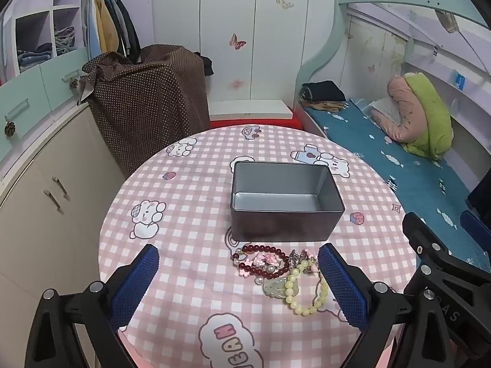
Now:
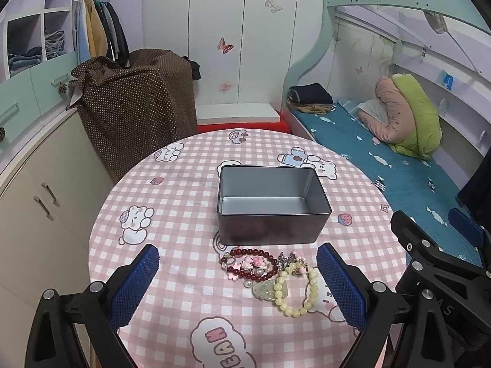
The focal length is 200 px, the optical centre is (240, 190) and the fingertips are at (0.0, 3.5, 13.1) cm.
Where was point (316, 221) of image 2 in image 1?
[329, 219]
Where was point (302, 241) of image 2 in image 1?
[314, 238]
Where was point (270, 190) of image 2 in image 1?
[283, 187]
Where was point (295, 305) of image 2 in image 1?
[305, 303]
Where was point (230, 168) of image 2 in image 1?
[244, 163]
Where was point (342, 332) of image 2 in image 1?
[350, 332]
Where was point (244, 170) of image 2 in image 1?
[258, 166]
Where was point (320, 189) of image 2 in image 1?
[333, 187]
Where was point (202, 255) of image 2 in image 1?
[213, 251]
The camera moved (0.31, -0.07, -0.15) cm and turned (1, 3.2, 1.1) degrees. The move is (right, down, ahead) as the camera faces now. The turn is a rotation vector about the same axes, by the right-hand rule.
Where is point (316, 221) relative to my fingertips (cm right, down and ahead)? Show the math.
In image 1: (329, 219)
Lens distortion: small
Without the rotation = (329, 219) rotated by (-1, -3.2, -1.1) degrees = (317, 220)
Parallax in x = 317 - 316 = 1 px, too small to triangulate
Estimated depth ≈ 24.6 cm
Right of the camera ≈ 10.0 cm
Down from the camera ≈ 4.1 cm
From the fingertips = (right, down, depth) - fingertips = (10.0, 4.1, 24.6) - (0.0, 3.5, 13.1) = (10.0, 0.6, 11.5) cm
Would the fingertips close on that exact spot? no
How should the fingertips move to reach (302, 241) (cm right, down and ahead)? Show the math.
In image 1: (314, 238)
Lens distortion: small
Without the rotation = (314, 238) rotated by (-1, -3.2, -1.1) degrees = (303, 239)
Parallax in y = 239 - 241 = -2 px, too small to triangulate
Estimated depth ≈ 27.6 cm
Right of the camera ≈ 9.1 cm
Down from the camera ≈ 7.4 cm
From the fingertips = (right, down, depth) - fingertips = (9.1, 7.4, 27.6) - (0.0, 3.5, 13.1) = (9.1, 3.9, 14.5) cm
Would the fingertips close on that exact spot? no
